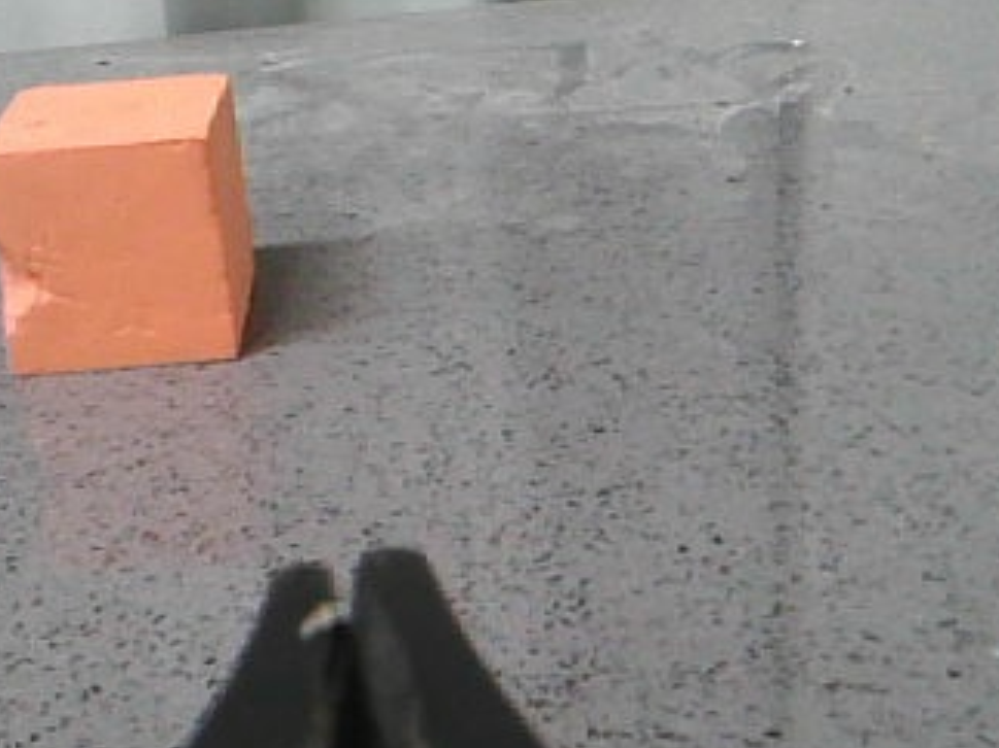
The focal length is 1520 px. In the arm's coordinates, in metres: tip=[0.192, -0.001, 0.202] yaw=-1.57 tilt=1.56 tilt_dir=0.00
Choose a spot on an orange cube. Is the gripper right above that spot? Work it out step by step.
Orange cube: at (109, 183)
Going straight down, the gripper lands: below the picture
Offset right in the picture ≈ -0.066 m
Offset up in the picture ≈ 0.259 m
Picture right, in the arm's axes = (cos(yaw), sin(yaw)) = (cos(-1.57), sin(-1.57)) = (0.001, -1.000)
Picture up, in the arm's axes = (-sin(yaw), cos(yaw)) = (1.000, 0.001)
Move = offset right × picture right + offset up × picture up = -0.066 × (0.001, -1.000) + 0.259 × (1.000, 0.001) = (0.259, 0.066) m
New position = tip + move = (0.192, -0.001) + (0.259, 0.066) = (0.451, 0.065) m
Length of the move = √(0.259² + 0.066²) = 0.267 m
Lined up (within 0.02 m)? 0.267 ≥ 0.02, so no
